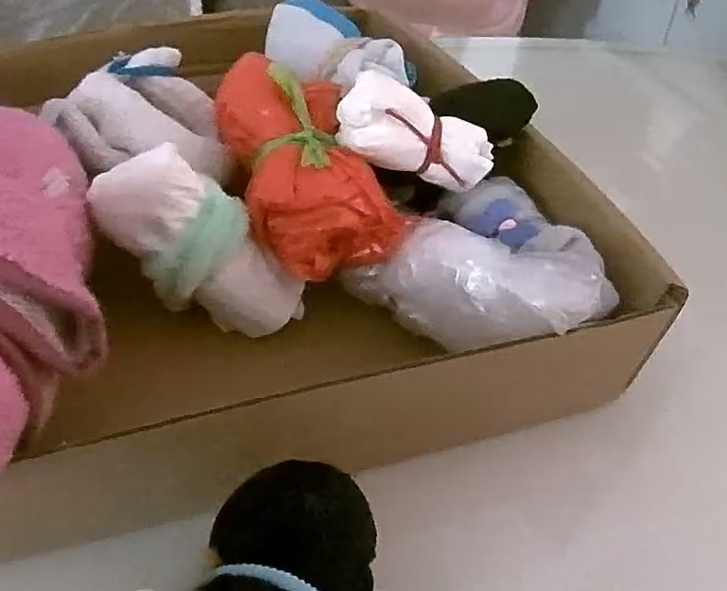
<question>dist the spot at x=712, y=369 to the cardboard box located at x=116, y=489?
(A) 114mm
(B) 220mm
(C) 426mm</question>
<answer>B</answer>
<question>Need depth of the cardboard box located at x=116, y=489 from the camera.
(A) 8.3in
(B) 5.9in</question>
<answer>B</answer>
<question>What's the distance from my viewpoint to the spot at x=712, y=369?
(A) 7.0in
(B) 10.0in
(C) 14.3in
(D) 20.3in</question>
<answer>B</answer>
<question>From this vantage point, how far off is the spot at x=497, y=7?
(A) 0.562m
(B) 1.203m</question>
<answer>B</answer>
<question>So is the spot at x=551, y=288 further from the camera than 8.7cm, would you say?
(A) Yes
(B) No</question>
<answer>A</answer>
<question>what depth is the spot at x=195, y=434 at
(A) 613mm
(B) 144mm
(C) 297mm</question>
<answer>B</answer>
